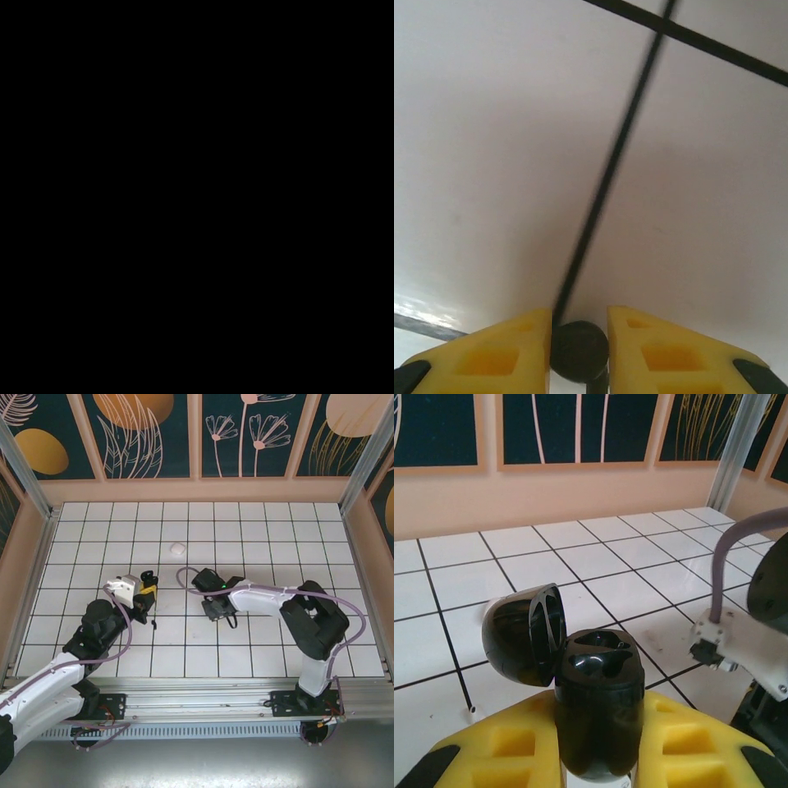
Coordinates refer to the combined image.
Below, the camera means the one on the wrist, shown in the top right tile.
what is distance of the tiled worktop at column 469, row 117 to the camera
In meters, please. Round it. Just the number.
0.09
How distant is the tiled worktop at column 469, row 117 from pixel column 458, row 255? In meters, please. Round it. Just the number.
0.04
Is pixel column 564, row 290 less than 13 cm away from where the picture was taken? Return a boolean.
true
